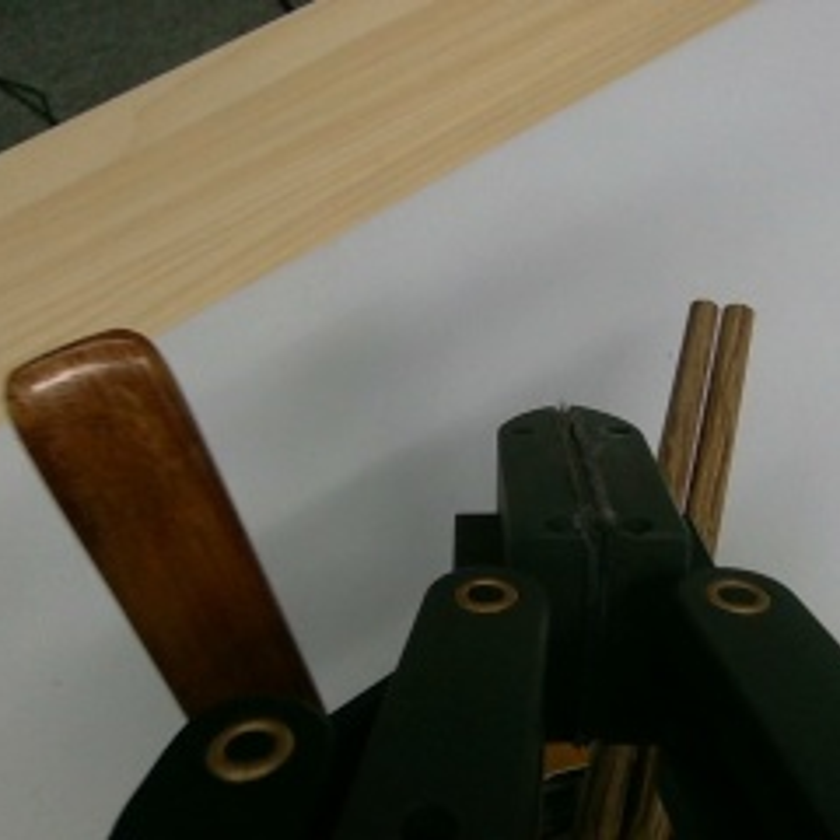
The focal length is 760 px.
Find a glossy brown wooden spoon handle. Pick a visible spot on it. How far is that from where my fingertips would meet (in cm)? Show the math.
Where the fingertips would meet: at (561, 470), depth ≈ 11.4 cm
Glossy brown wooden spoon handle: at (103, 418), depth ≈ 7.6 cm
Forward = object depth − fingertip depth = 7.6 − 11.4 = -3.8 cm
Right of the fingertips ≈ -4.9 cm
Down from the fingertips ≈ -0.8 cm
Distance = √(forward² + right² + down²) = √((-3.8)² + (-4.9)² + (-0.8)²) = 6.3 cm
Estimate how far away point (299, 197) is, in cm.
21.5
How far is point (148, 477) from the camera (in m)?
0.08
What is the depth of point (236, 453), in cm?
17.0
